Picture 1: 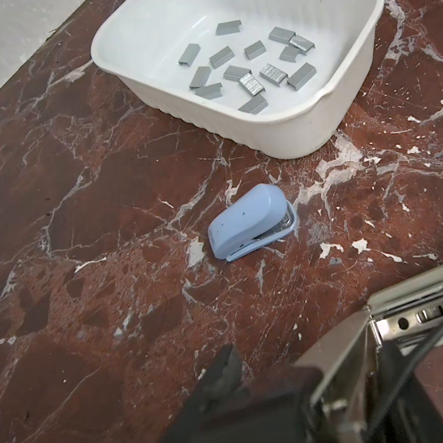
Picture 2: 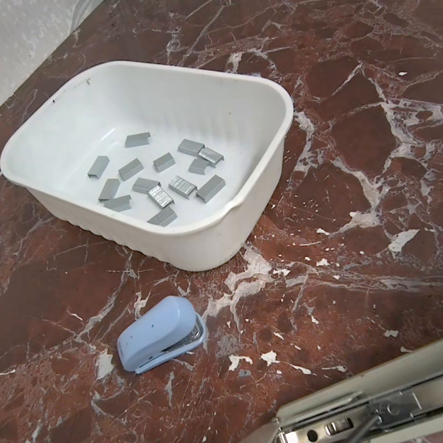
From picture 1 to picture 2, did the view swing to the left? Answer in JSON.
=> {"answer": "no"}
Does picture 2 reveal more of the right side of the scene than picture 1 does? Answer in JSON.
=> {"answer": "yes"}
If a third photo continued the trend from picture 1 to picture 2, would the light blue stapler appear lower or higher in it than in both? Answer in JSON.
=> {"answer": "lower"}
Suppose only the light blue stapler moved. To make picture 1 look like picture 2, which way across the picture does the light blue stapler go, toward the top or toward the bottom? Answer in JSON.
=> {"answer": "toward the bottom"}
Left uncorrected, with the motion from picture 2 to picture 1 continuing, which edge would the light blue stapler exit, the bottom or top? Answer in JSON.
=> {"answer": "top"}
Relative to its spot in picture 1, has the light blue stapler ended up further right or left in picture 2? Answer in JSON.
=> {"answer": "left"}
